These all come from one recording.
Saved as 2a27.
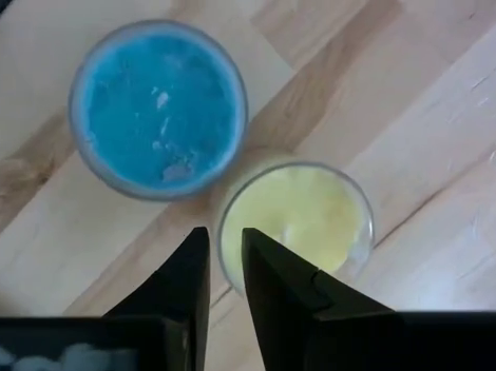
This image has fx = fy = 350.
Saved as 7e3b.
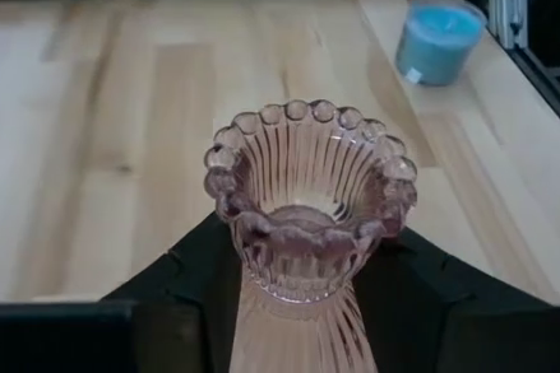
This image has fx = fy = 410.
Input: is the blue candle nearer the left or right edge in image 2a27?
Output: left
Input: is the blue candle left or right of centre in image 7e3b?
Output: right
